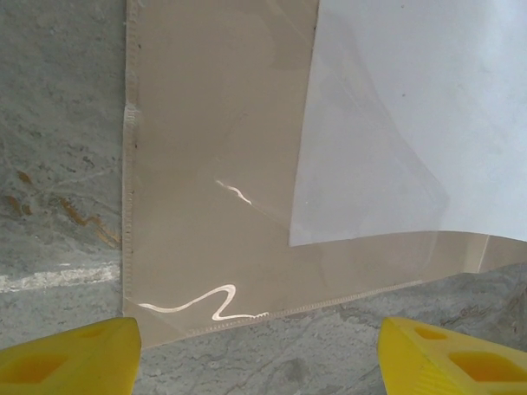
> The plain white rectangular paper sheet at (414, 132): lateral and vertical shift needed to align the TCP?
(A) right 8.6 centimetres; up 2.9 centimetres
(B) right 8.6 centimetres; down 2.9 centimetres
(C) left 8.6 centimetres; up 2.9 centimetres
(D) left 8.6 centimetres; down 2.9 centimetres
(A) right 8.6 centimetres; up 2.9 centimetres
> Tell me whether the jaws would still fall short of the plain white rectangular paper sheet once pushed 16 centimetres along their axis.
(A) No
(B) Yes
(A) No
